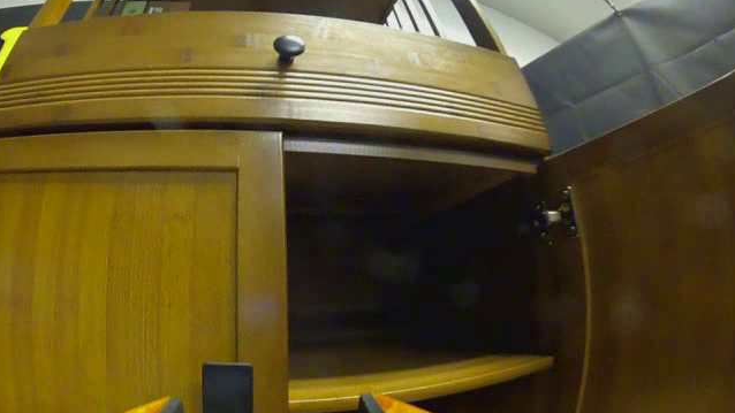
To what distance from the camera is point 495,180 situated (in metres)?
0.389

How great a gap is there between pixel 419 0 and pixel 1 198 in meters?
0.755

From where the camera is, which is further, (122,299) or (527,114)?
(527,114)

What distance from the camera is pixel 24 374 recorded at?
0.475ft

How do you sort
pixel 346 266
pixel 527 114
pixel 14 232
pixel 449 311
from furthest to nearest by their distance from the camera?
pixel 346 266
pixel 449 311
pixel 527 114
pixel 14 232

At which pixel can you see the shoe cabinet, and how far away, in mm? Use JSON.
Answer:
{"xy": [260, 82], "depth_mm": 273}

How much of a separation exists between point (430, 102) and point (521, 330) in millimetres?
289

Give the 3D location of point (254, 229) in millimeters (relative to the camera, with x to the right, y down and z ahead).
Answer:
(-75, 17, 237)

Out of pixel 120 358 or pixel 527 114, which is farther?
pixel 527 114

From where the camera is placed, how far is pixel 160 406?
0.117 m

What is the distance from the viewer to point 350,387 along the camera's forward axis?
277 mm

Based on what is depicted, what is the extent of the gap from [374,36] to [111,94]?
0.255 m

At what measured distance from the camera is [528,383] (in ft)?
1.122

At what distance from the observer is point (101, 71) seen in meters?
0.231

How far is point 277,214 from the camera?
9.68 inches

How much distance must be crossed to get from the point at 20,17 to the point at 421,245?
4.115 feet

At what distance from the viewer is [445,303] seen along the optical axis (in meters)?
0.510

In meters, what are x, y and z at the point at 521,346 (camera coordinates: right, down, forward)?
(0.184, 0.171, 0.367)
